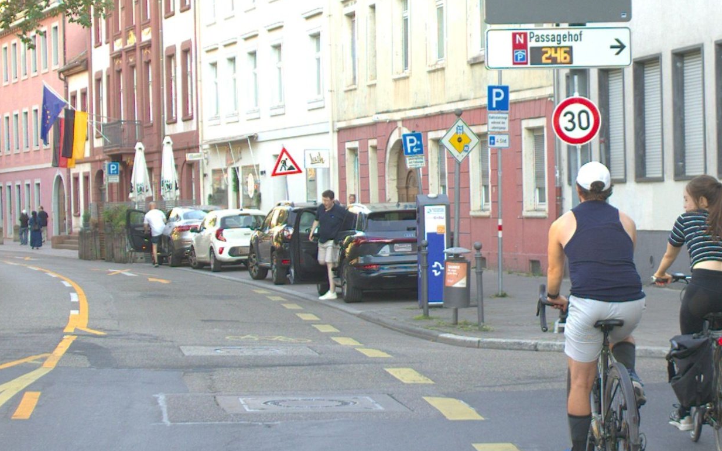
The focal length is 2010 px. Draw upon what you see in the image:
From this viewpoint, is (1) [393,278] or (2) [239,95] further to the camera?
(2) [239,95]

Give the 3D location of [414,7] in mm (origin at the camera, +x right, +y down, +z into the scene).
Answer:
(1294, -5220, 48345)

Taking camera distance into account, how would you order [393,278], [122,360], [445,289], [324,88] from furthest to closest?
[324,88] → [393,278] → [445,289] → [122,360]

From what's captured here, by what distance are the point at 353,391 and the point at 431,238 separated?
1620 centimetres

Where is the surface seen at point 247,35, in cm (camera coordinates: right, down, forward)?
(-371, -615, 6560)

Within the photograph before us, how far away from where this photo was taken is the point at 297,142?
60.4m

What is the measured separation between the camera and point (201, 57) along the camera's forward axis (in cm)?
7169

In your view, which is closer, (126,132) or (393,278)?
(393,278)

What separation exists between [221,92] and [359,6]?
51.8 ft

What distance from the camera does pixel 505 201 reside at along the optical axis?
4272 centimetres

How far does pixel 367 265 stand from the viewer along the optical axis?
1297 inches

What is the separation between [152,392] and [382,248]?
16133 millimetres

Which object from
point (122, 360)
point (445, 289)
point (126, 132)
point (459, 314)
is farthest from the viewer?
point (126, 132)

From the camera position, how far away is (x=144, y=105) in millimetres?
79569

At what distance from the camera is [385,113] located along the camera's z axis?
51780 millimetres

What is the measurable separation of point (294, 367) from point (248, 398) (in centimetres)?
340

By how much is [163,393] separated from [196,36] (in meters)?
57.0

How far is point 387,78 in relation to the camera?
5142 cm

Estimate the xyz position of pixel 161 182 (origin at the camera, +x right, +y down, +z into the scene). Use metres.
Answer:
(-6.57, -1.42, 66.05)

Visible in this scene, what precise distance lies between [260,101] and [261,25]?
2378 mm

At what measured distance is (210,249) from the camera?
167 ft

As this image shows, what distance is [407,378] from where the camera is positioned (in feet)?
57.3

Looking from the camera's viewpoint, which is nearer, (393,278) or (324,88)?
(393,278)
